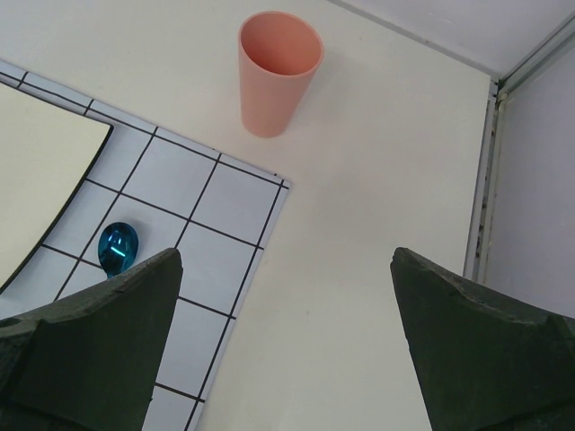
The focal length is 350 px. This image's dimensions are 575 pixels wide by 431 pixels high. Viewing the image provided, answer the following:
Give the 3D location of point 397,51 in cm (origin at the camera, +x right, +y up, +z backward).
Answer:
(17.5, 26.7, -56.8)

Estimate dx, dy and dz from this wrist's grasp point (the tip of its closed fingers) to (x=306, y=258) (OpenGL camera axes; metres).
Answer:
(0.021, -0.033, -0.262)

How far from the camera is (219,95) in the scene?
46.5 centimetres

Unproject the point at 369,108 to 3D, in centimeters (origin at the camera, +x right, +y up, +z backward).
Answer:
(11.6, 15.7, -51.3)

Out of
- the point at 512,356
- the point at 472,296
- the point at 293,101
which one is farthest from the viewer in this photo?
the point at 293,101

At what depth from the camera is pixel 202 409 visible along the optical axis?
1.099 ft

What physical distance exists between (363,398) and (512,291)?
0.240m

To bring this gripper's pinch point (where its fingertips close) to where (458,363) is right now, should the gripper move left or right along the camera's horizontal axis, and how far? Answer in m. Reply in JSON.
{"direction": "right", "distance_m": 0.047}

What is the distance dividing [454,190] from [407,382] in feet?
0.869

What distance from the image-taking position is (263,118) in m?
0.412

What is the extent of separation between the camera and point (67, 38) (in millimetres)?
449

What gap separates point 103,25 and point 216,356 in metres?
0.449

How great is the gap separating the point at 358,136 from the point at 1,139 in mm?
427

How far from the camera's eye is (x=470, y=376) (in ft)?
0.285

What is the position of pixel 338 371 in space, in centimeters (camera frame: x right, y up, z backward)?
(5.1, -16.7, -37.5)

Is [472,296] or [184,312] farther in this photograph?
[184,312]

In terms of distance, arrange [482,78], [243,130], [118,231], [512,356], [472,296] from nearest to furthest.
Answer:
[512,356]
[472,296]
[118,231]
[243,130]
[482,78]

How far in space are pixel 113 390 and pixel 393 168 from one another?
1.480 ft

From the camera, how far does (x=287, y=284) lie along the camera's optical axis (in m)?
0.396

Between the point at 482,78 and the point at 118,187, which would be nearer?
the point at 118,187

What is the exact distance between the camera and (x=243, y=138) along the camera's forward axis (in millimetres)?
450

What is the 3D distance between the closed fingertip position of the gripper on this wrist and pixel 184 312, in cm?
25.2

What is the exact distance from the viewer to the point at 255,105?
392mm

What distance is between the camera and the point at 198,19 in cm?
50.4

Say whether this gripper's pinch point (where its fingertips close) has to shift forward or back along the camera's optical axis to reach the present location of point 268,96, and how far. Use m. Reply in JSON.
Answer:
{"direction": "forward", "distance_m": 0.219}

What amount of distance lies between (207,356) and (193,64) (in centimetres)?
37.2

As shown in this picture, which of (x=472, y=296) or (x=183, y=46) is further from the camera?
(x=183, y=46)
